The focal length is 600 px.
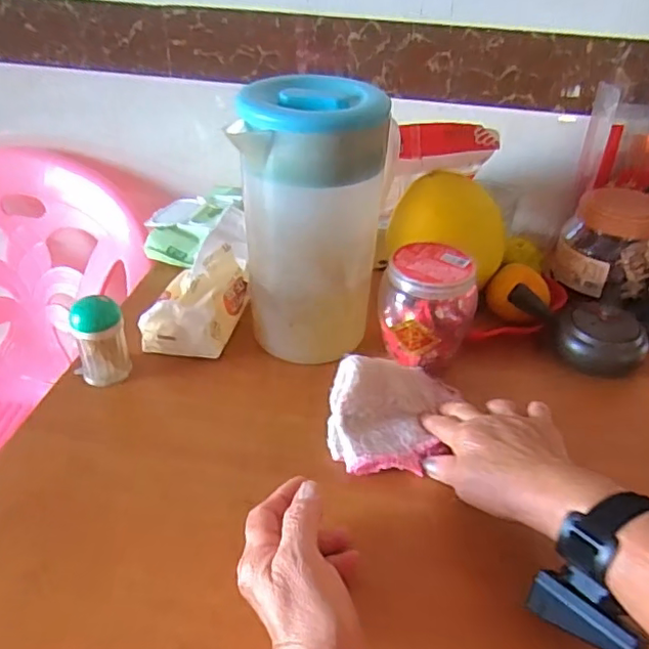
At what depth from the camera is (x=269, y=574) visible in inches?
13.87

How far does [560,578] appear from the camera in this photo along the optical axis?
393mm

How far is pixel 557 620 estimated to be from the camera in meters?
0.388

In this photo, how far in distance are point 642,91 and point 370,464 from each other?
1.985 ft

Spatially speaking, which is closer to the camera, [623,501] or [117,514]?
[623,501]

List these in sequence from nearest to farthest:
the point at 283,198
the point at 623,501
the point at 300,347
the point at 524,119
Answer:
the point at 623,501
the point at 283,198
the point at 300,347
the point at 524,119

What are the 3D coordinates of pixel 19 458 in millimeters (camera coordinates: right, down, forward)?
(-263, 115, 518)

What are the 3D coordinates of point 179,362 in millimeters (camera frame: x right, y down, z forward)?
(-157, 42, 651)

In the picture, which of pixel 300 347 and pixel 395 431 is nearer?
pixel 395 431

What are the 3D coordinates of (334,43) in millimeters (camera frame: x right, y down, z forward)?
(13, -373, 795)

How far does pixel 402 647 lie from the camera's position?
0.406 meters

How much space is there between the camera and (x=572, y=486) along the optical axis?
0.393 metres

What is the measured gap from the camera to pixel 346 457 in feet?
1.699

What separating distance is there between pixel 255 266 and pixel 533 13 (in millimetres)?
486

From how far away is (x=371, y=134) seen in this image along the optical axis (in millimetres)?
512

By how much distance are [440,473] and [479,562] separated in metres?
0.076

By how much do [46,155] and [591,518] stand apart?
89.4 cm

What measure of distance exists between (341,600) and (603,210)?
0.558 m

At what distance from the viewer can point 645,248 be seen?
2.274 feet

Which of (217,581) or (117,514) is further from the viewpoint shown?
(117,514)

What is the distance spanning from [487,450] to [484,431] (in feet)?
0.070

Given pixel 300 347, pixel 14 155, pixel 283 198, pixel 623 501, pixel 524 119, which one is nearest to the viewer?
pixel 623 501

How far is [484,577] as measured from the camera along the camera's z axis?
442mm
